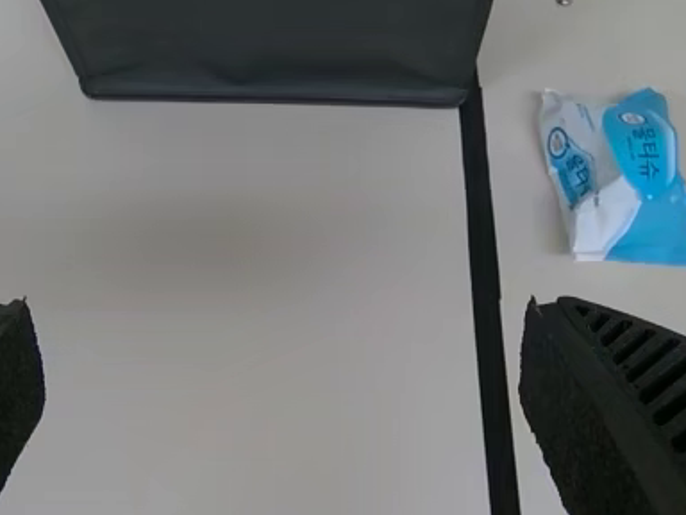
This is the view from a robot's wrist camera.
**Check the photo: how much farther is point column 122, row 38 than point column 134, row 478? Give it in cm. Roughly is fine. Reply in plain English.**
8 cm behind.

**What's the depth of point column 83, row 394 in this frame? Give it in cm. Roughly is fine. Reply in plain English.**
Roughly 44 cm from the viewpoint.

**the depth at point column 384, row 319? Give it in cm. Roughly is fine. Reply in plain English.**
Its depth is about 46 cm.

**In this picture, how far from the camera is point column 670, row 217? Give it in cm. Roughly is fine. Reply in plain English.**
Somewhere near 46 cm.

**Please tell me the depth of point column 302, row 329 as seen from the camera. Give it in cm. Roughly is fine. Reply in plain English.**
It's roughly 46 cm from the lens.

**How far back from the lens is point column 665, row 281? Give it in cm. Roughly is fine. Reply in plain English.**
I'd estimate 48 cm.

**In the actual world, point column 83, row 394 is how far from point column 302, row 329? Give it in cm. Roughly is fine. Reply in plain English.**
They're about 14 cm apart.

